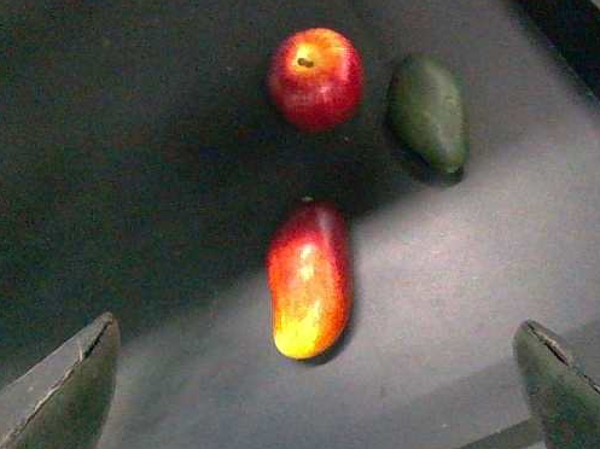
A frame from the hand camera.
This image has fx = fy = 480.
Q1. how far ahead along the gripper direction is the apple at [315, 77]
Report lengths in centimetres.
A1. roughly 30.5 centimetres

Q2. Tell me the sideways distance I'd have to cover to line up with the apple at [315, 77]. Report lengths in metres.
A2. right: 0.021 metres

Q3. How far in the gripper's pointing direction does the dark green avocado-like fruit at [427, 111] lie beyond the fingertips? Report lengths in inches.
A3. roughly 11.1 inches

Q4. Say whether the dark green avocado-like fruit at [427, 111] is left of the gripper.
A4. no

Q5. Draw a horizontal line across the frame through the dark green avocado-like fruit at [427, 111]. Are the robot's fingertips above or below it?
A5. below

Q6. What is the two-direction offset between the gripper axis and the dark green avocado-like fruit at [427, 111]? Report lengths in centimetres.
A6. right: 10.5 centimetres and down: 3.6 centimetres

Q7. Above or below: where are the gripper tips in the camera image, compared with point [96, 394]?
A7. above

